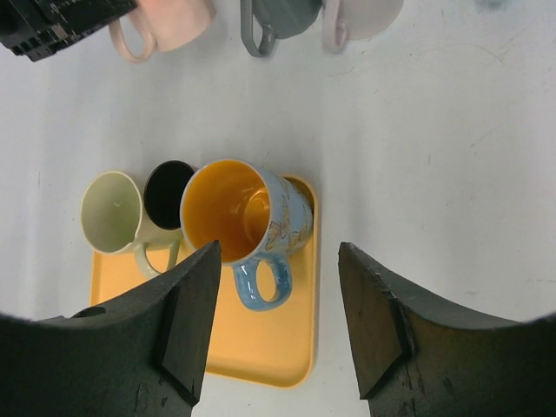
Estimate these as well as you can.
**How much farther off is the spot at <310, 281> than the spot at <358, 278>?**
9.6 inches

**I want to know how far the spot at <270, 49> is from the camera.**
15.5 inches

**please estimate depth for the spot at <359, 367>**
4.4 inches

